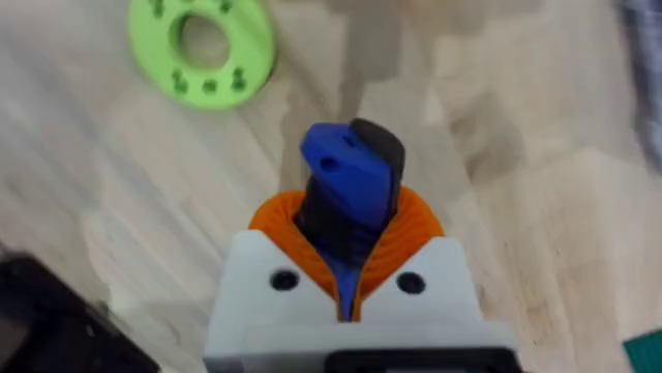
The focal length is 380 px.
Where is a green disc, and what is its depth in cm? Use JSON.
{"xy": [210, 88], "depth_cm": 25.8}
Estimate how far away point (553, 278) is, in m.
0.408
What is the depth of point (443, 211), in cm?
35.9
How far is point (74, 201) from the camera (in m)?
0.325
